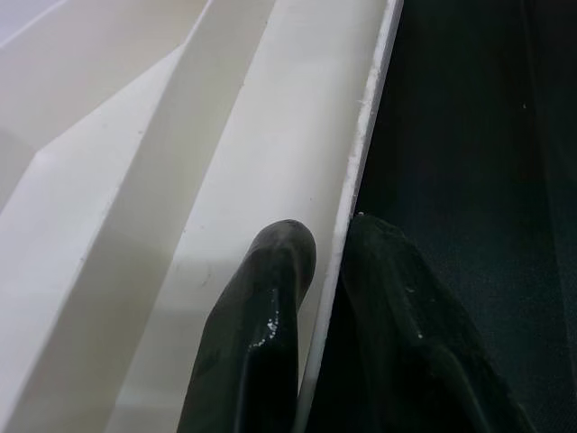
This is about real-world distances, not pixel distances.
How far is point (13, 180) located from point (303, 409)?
0.255 meters

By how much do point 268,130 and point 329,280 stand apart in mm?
114

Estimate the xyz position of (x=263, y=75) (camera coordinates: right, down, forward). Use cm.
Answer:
(-1.5, -7.6, 20.1)

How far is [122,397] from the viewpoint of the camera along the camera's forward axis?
0.450 feet

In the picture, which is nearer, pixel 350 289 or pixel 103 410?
pixel 350 289

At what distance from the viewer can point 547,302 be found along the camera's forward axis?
10.6 centimetres

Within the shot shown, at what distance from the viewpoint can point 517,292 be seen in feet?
0.359

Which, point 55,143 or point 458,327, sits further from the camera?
point 55,143

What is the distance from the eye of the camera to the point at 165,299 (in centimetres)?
15.5

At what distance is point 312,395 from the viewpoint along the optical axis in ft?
0.245

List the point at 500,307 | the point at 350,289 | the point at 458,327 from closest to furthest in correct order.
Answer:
the point at 458,327 < the point at 350,289 < the point at 500,307

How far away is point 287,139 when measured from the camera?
0.175m

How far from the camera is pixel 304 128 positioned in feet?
0.571

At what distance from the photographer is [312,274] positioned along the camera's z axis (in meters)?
0.089

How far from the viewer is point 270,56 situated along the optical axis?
204mm

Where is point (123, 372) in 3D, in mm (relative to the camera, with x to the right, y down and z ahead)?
(-66, 62, 141)

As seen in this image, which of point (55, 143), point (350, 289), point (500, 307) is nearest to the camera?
point (350, 289)

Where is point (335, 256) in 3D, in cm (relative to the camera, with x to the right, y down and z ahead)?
(1.0, 1.0, 8.5)

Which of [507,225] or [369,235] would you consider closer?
[369,235]

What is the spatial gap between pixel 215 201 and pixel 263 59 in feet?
0.295

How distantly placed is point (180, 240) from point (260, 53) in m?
0.116

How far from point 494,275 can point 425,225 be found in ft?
0.085
